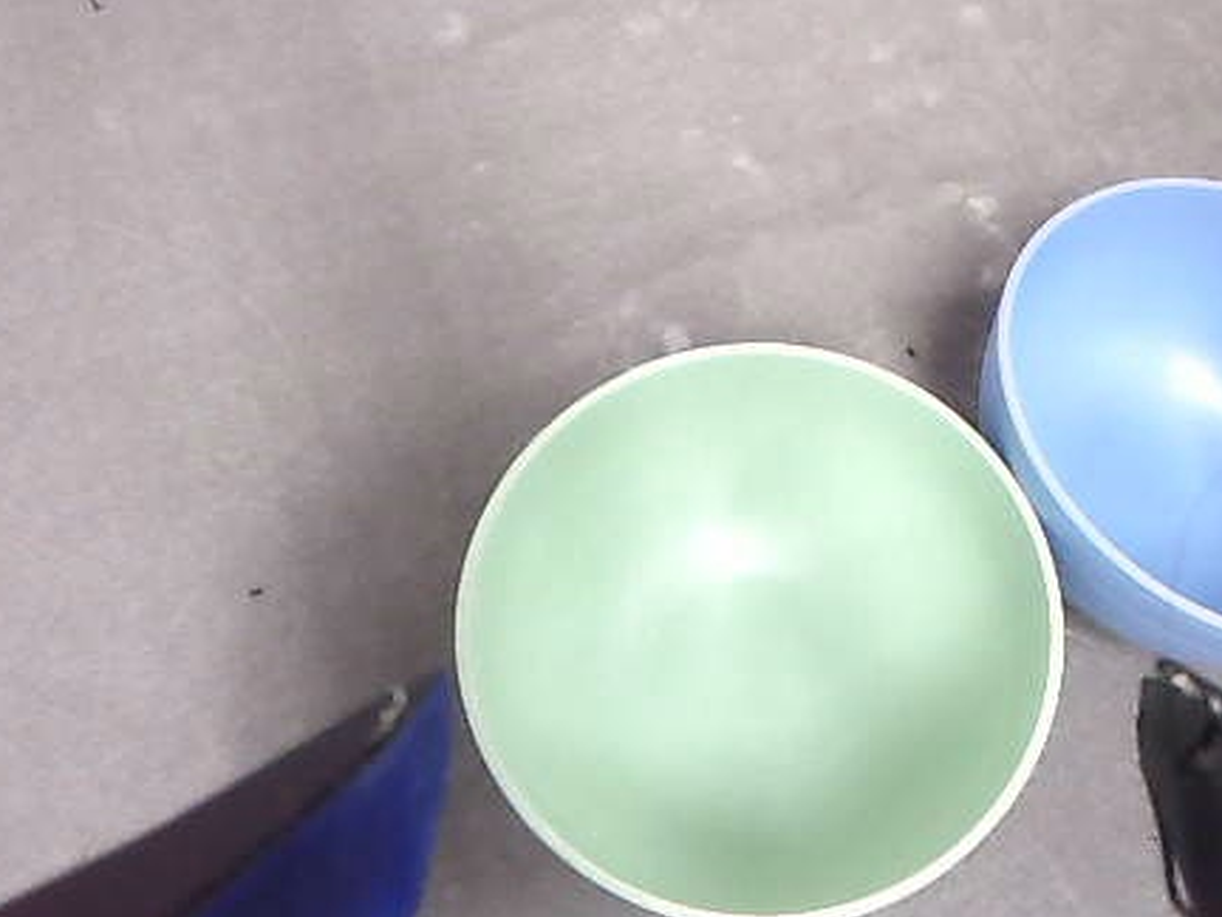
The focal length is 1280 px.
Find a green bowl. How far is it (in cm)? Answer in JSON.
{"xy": [753, 632], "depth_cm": 39.9}
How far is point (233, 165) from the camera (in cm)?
47.0
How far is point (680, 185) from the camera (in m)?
0.480
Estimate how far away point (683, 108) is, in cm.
49.6
